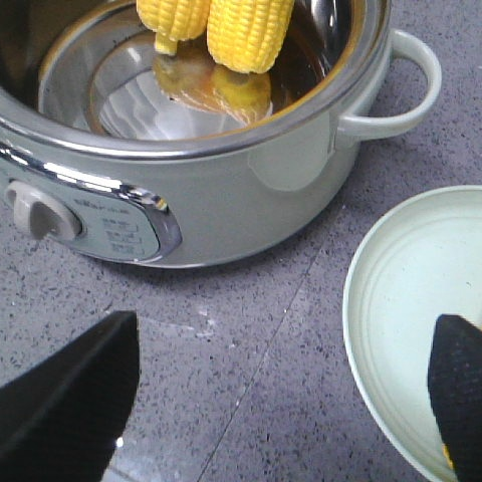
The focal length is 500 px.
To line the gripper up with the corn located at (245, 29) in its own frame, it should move 0.02 meters to the left and 0.07 meters up.
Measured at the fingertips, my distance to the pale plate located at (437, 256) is 0.24 meters.
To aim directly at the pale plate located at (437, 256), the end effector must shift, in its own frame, down.
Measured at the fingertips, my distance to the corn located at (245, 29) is 0.24 meters.
